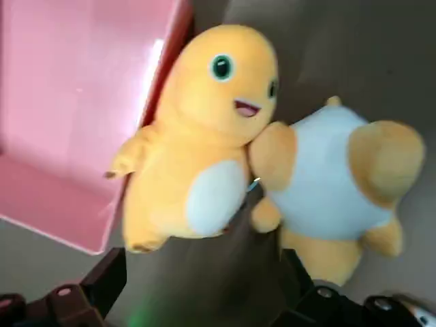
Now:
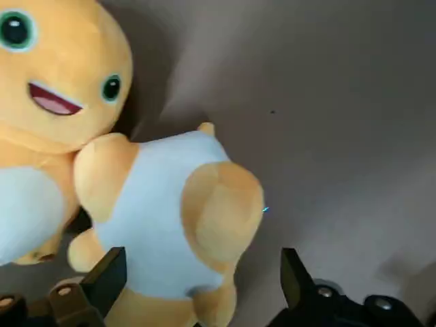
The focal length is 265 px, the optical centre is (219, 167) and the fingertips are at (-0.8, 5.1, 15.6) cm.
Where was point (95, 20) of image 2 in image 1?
[263, 44]
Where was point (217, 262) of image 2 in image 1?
[385, 203]
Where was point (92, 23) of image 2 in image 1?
[262, 46]
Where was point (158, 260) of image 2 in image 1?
[333, 209]
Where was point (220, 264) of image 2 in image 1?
[387, 204]
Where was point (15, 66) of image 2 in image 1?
[224, 91]
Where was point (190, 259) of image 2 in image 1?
[360, 205]
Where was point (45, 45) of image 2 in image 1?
[240, 71]
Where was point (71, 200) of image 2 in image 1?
[249, 179]
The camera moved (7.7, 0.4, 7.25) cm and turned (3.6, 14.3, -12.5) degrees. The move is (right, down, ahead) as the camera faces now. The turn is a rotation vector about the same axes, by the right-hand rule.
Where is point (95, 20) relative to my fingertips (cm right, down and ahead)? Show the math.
Match in image 1: (263, 44)
Lens distortion: small
Corrected for the turn = (263, 44) rotated by (-3.6, -14.3, 12.5) degrees = (219, 71)
Parallax in x = 219 - 95 = 124 px
Pixels from centre = 219 - 219 = 0 px
Depth = (focal length × move right - pixels from centre × move ahead) / parallax = (265 × 7.7 - 0 × 7.25) / 124 = (2040.5 - 0) / 124 = 2040.5 / 124 = 16.5 cm
Right of the camera = (x - centre x) × depth / focal length = (95 - 219) × 16.5 / 265 = -7.7 cm
Down from the camera = (y - centre y) × depth / focal length = (20 - 167) × 16.5 / 265 = -9.2 cm
Offset = (right, down, depth) - fingertips = (-7.7, -9.2, 16.5) - (-0.8, 5.1, 15.6) = (-6.9, -14.3, 0.9) cm
If I closed now, would that point be between the fingertips? no
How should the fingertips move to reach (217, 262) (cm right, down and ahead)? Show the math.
Match in image 1: (385, 203)
Lens distortion: small
Corrected for the turn = (385, 203) rotated by (-3.6, -14.3, 12.5) degrees = (294, 240)
Parallax in x = 294 - 217 = 77 px
Pixels from centre = 294 - 219 = 75 px
Depth = (focal length × move right - pixels from centre × move ahead) / parallax = (265 × 7.7 - 75 × 7.25) / 77 = (2040.5 - 543.75) / 77 = 1496.75 / 77 = 19.4 cm
Right of the camera = (x - centre x) × depth / focal length = (217 - 219) × 19.4 / 265 = -0.1 cm
Down from the camera = (y - centre y) × depth / focal length = (262 - 167) × 19.4 / 265 = 7.0 cm
Offset = (right, down, depth) - fingertips = (-0.1, 7.0, 19.4) - (-0.8, 5.1, 15.6) = (0.7, 1.9, 3.8) cm
If I closed now, would that point be between the fingertips? no
